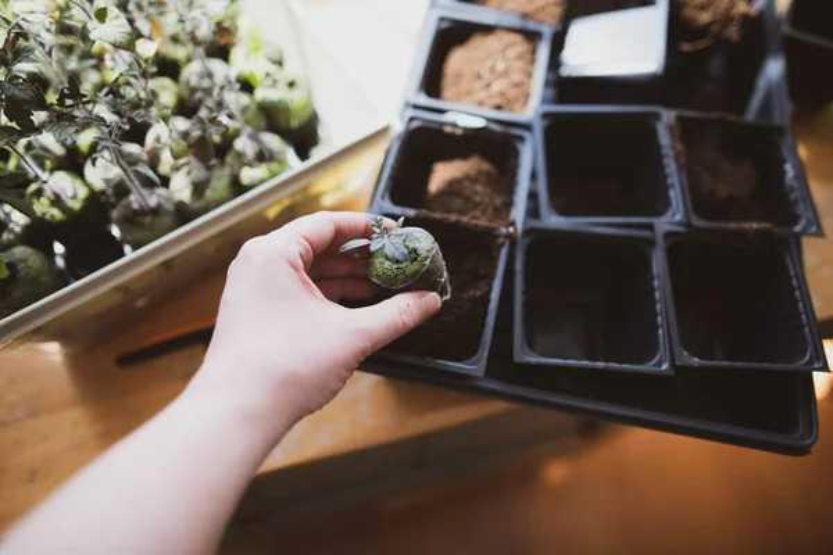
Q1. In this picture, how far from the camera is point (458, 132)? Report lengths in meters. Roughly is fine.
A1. It's roughly 0.51 meters from the lens.

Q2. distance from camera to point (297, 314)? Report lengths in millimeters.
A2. 356 millimeters from the camera.

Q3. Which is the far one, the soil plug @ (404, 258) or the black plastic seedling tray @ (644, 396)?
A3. The black plastic seedling tray, I'd say.

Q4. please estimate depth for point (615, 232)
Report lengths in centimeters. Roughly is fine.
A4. The camera is 49 centimeters from point (615, 232).

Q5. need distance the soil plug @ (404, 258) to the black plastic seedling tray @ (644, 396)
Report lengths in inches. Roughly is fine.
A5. ~8 inches

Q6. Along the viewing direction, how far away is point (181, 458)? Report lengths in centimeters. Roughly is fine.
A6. Roughly 31 centimeters.

